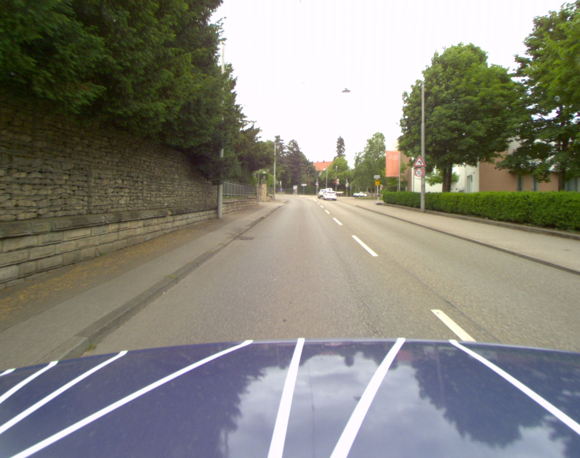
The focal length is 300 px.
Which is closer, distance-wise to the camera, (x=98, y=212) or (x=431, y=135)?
(x=98, y=212)

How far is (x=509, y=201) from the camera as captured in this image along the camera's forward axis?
1179cm

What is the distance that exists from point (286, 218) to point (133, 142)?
36.4ft

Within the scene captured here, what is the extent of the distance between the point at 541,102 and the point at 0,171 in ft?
73.2

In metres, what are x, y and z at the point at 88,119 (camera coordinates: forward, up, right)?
(5.03, 1.89, -3.44)

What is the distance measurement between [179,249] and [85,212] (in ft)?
7.85

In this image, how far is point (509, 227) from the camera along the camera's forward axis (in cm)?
1166

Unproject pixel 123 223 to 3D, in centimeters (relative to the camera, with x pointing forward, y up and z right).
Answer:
(689, 15, -375)

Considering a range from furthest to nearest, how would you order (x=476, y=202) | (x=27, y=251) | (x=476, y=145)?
(x=476, y=145), (x=476, y=202), (x=27, y=251)

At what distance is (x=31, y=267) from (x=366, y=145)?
49.9 metres

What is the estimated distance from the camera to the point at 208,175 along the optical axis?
39.0 ft

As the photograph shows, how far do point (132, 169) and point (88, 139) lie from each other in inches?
66.3

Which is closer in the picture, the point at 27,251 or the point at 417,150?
the point at 27,251

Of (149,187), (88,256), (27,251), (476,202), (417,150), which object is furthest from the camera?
(417,150)

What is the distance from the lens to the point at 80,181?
5842mm

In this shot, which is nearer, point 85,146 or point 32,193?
point 32,193

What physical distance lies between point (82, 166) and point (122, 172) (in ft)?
4.33

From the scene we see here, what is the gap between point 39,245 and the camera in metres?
4.88

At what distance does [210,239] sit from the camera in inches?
370

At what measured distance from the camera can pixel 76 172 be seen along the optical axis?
573cm

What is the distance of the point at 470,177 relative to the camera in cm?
3291

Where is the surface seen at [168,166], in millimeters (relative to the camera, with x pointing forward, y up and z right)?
(9909, 2136, -4057)

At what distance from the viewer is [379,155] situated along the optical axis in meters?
48.2
